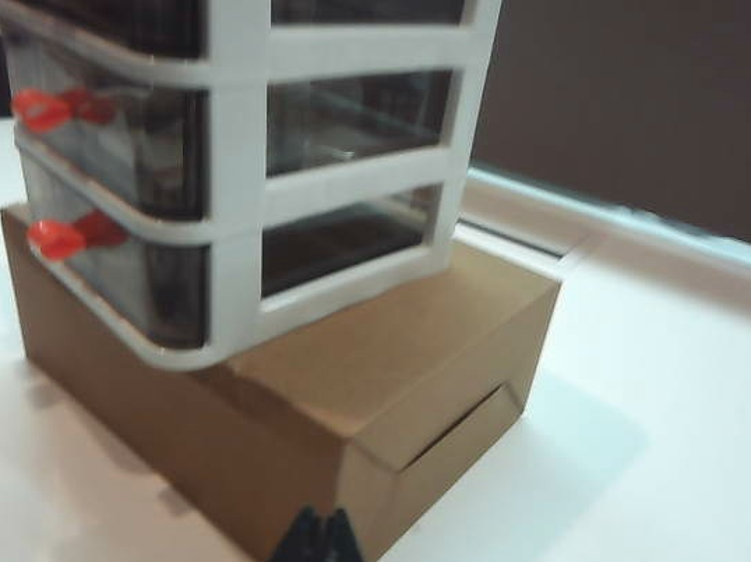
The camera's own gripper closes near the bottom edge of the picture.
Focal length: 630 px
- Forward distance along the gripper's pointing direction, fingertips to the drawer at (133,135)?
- 13.1 cm
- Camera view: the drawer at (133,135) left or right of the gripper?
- Left
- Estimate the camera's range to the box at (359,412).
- 22.3 cm
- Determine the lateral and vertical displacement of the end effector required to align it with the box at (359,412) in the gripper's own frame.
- Left: 0.2 cm / down: 7.2 cm
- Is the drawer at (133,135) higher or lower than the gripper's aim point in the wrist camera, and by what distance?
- Up: 1.8 cm
